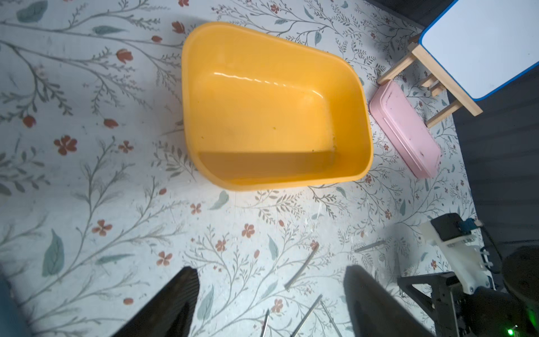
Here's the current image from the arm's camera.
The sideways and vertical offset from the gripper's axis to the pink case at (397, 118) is ten inches to the right and zero inches up.
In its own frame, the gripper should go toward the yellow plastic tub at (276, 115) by zero inches to the right and one inch up.
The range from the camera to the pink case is fourteen inches.
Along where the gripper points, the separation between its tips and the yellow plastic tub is nine inches.
